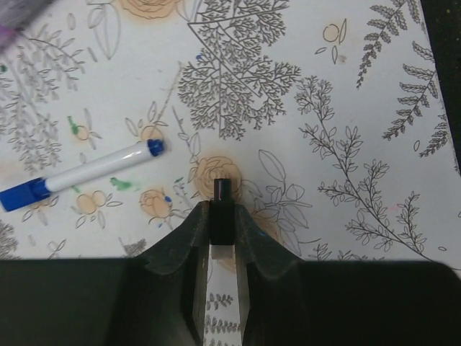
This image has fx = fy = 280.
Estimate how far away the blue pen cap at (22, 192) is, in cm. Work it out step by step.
Physical size: about 1.2 cm
Opposite edges: (20, 185), (28, 205)
Apparent size = sqrt((28 - 20)^2 + (205 - 185)^2) = 22 px
Distance = focal length * physical size / apparent size = 280 * 1.2 / 22 = 15.3 cm
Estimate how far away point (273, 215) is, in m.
0.155
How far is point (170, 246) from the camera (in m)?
0.088
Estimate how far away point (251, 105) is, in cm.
14.2
